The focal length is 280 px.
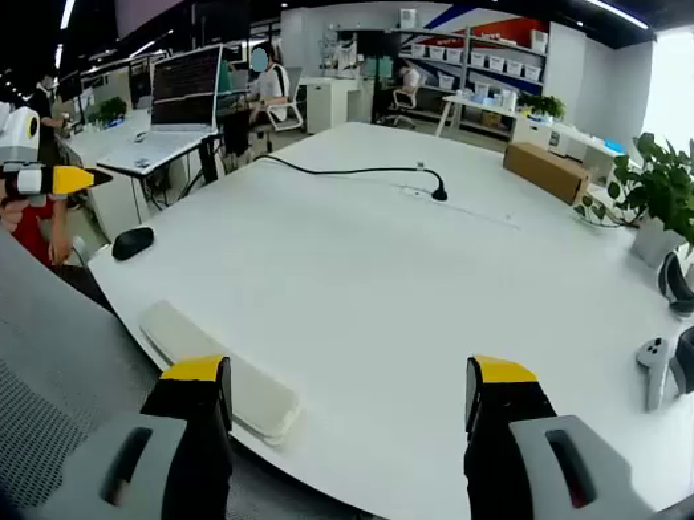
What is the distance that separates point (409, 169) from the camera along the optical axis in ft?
2.451

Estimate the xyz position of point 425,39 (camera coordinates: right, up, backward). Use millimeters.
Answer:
(1670, 4520, -4313)

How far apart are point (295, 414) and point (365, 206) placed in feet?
1.420

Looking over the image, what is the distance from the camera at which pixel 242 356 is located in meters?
0.304

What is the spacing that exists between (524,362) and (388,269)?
0.246 m

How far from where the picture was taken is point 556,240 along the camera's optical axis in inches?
19.78

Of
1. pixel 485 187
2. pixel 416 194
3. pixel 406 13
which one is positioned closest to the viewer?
pixel 416 194

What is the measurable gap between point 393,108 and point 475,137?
1521mm

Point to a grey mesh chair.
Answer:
(9,364)

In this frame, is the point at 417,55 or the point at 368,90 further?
the point at 417,55

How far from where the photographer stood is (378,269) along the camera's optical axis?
16.89 inches

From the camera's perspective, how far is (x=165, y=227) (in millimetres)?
505

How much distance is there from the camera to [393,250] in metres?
0.468

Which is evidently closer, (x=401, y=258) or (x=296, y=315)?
(x=296, y=315)

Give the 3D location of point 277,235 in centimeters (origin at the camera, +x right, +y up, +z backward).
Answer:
(-12.4, 4.3, -49.2)

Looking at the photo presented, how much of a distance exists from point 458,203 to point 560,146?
477.5 cm

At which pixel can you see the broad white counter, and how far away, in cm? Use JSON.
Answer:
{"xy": [434, 284], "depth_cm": 40.5}

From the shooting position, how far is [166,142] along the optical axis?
0.607 metres

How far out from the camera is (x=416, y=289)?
1.303 ft
